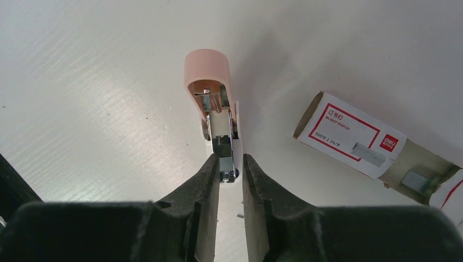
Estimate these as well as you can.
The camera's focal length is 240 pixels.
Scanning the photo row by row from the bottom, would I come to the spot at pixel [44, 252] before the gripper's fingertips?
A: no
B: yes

B: yes

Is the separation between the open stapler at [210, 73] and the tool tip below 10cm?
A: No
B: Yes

B: Yes

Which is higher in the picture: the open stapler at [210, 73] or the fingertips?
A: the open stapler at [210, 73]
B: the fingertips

A: the open stapler at [210, 73]

